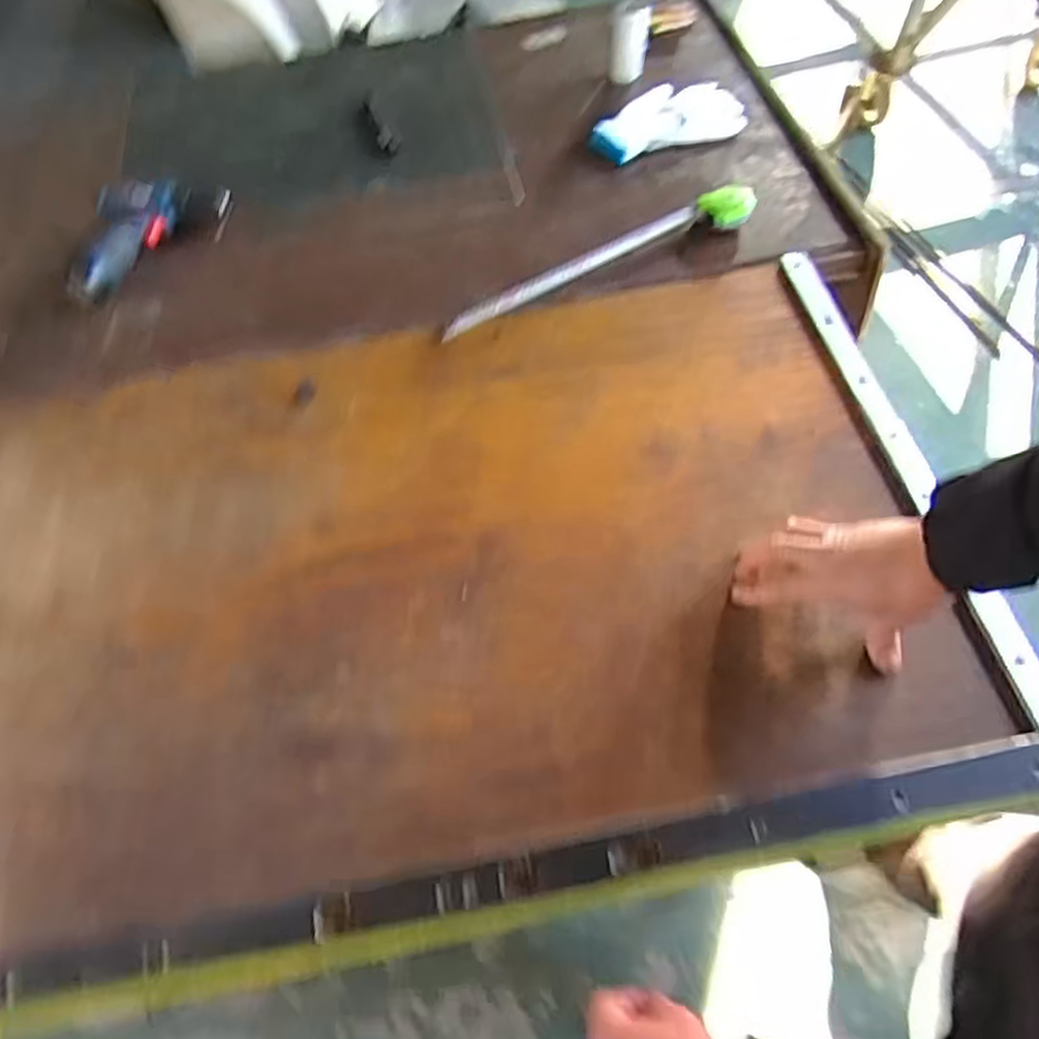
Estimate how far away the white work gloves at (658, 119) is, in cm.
108.3
